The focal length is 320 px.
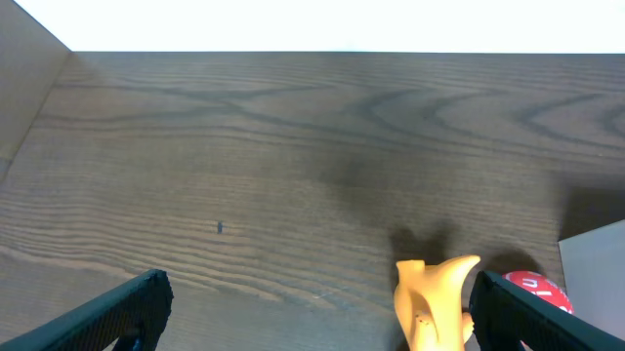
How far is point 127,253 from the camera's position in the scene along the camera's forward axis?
39.6 cm

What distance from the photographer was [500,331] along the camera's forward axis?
76 millimetres

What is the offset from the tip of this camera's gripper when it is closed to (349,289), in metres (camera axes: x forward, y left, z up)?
(0.247, -0.038, -0.089)

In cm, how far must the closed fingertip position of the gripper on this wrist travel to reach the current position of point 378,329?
26.8

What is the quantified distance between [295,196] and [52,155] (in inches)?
15.26

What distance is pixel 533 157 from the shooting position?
0.368m

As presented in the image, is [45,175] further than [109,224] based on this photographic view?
Yes

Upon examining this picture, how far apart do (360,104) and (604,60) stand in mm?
314

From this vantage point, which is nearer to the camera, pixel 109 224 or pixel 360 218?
pixel 360 218

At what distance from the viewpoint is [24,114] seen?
0.497 meters

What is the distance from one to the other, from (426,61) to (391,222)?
0.237 m

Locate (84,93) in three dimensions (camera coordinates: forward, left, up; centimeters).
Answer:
(51.7, 37.9, 13.7)

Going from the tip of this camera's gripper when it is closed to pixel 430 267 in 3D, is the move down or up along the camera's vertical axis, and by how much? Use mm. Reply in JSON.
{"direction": "down", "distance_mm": 52}

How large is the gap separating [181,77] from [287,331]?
403mm

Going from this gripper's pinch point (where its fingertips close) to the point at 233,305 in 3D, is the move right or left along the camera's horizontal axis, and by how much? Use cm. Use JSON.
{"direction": "left", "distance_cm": 8.9}

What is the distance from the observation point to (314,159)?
16.06 inches

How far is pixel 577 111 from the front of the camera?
38.1 cm

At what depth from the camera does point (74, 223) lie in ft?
1.391

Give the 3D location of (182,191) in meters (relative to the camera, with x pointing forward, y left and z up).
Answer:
(0.419, 0.175, -0.021)

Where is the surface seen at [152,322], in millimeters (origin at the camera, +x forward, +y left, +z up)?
(90, 46, -42)

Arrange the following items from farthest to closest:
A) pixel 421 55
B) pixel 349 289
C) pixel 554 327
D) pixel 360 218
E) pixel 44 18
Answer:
pixel 44 18, pixel 421 55, pixel 360 218, pixel 349 289, pixel 554 327

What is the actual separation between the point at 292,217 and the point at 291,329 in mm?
122

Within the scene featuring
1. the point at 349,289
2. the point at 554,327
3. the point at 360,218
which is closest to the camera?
the point at 554,327

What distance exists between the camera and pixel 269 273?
1.185ft

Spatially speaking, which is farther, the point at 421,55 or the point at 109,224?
the point at 421,55

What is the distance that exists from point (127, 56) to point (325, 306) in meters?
0.516

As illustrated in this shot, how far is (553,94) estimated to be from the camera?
15.53 inches
